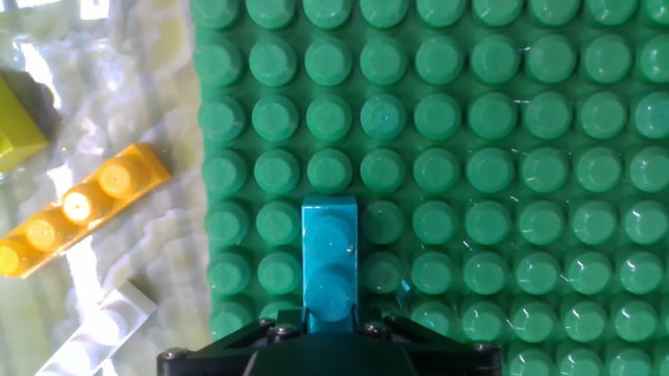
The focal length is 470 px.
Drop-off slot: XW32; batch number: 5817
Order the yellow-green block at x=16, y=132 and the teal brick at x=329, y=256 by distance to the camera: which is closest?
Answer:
the teal brick
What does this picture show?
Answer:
A black gripper with a blue toy brick at its tips over a green studded baseplate, with a few other bricks lying to the left.
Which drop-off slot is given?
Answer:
Slot XW32
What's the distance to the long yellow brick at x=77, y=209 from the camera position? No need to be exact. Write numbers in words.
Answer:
thirty centimetres
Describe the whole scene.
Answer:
A green studded baseplate fills the right side of the view, with a blue brick at the tips of a black gripper over it. To the left, a yellow-orange brick, a white brick and part of a yellow-green block lie on a shiny, pale surface.
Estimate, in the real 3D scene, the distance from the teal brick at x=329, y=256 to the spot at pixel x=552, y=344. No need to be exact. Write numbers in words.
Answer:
seventeen centimetres
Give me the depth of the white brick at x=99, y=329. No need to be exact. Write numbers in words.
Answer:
thirty-two centimetres
